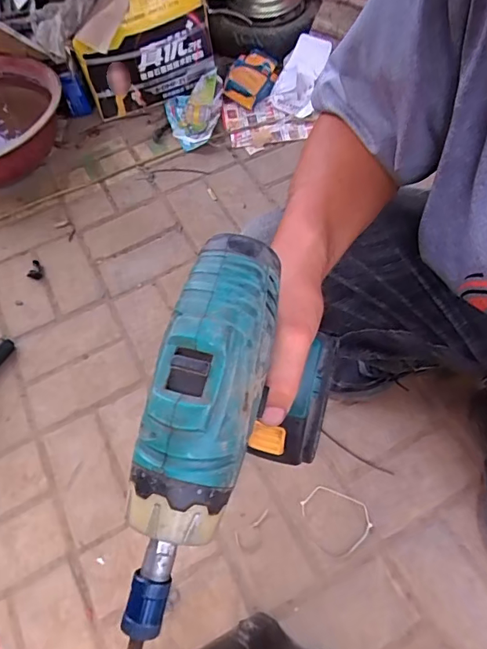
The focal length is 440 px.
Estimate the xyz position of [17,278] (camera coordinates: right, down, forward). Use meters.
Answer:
(-0.454, -0.093, 0.891)

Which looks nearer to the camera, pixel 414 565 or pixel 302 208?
pixel 302 208

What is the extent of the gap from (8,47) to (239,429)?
1.162 meters

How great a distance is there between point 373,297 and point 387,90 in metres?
0.178

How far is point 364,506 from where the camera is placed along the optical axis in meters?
0.661

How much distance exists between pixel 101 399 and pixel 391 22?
0.673 meters

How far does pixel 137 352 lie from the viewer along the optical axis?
0.809 metres

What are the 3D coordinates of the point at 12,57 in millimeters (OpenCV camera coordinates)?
(-531, -614, 1020)

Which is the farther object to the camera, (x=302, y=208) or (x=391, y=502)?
(x=391, y=502)

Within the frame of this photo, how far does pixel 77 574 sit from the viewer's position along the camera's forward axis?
63.6 cm

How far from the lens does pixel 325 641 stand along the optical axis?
581 millimetres

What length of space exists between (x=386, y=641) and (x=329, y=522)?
156mm

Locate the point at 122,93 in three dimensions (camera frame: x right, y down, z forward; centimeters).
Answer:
(-28.9, -55.4, 106.0)

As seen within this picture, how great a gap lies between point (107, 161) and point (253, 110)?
0.375 m

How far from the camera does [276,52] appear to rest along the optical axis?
3.770 ft

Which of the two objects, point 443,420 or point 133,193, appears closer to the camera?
point 443,420

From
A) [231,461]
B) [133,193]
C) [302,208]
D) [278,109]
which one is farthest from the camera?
[278,109]

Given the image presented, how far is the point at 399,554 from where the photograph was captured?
2.064ft

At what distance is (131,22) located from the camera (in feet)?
3.148

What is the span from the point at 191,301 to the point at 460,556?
0.626 m

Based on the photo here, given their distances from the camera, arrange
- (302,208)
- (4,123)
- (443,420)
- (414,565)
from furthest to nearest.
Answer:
1. (4,123)
2. (443,420)
3. (414,565)
4. (302,208)

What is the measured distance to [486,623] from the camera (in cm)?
58.3

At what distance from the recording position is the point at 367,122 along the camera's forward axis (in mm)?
354
